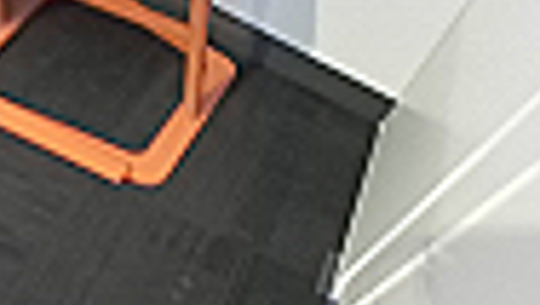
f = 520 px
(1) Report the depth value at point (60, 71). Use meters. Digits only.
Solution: 1.220
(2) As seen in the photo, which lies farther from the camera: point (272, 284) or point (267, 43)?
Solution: point (267, 43)
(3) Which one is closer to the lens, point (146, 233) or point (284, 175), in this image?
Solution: point (146, 233)
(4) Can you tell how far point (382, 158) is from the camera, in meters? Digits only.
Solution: 1.191
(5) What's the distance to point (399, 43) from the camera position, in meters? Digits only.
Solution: 1.194
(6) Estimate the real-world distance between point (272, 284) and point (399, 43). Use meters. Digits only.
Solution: 0.622
